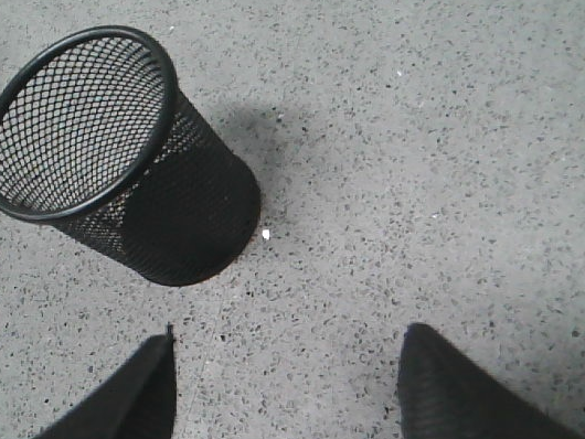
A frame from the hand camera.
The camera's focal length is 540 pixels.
Operator: Give me the depth of the surface at (449,417). Report lengths in m.
Robot: Somewhere near 0.086 meters.
Operator: Tell me how far into the scene the surface at (359,25) sits, measured from the camera. Report lengths in m.
Robot: Estimated at 0.313 meters.
Operator: How far does the camera sit from the surface at (210,173) in m?
Robot: About 0.239 meters from the camera.
Operator: What's the distance to the surface at (444,229) from the camera position in m?
Robot: Its depth is about 0.248 meters.
Operator: How far is the surface at (552,57) from me, looking through this camera in m?
Robot: 0.266 meters.
Operator: Measure the surface at (449,417) to the surface at (210,173), straight line. Report lengths in m.
Robot: My estimate is 0.173 meters.
Operator: What distance separates the surface at (244,270) from the camera in m?
Robot: Looks like 0.271 meters.
